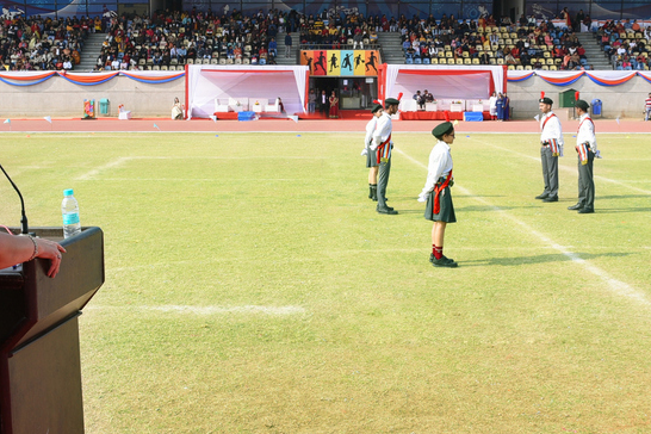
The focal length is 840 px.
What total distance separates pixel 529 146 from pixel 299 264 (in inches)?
738

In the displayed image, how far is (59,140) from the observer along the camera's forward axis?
27.7 metres

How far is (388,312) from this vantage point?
734 cm

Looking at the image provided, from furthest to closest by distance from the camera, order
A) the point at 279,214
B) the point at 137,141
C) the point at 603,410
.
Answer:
the point at 137,141 → the point at 279,214 → the point at 603,410

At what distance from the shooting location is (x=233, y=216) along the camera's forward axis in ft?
40.6

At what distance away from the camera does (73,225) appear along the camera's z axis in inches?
127

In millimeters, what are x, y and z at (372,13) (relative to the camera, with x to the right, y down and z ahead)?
(2689, -11780, 49577)

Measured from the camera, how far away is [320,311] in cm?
732

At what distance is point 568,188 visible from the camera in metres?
16.2

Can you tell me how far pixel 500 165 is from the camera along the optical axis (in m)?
20.3

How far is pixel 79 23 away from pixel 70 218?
4823cm

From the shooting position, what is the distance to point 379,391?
542 centimetres

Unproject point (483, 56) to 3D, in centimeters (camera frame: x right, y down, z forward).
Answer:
(838, -853, 4582)

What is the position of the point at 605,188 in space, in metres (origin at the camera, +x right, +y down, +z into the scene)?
(5.25, -0.52, 16.24)

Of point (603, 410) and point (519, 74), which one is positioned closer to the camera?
point (603, 410)

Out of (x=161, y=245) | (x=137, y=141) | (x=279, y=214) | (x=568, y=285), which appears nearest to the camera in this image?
(x=568, y=285)

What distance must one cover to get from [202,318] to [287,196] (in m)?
7.70

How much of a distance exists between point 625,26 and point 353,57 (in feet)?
58.9

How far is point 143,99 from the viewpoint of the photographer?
4145 centimetres

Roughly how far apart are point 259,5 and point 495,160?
1247 inches

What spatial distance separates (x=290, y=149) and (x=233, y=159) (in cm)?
332

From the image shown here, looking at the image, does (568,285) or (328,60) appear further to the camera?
(328,60)

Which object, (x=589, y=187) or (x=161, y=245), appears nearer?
(x=161, y=245)
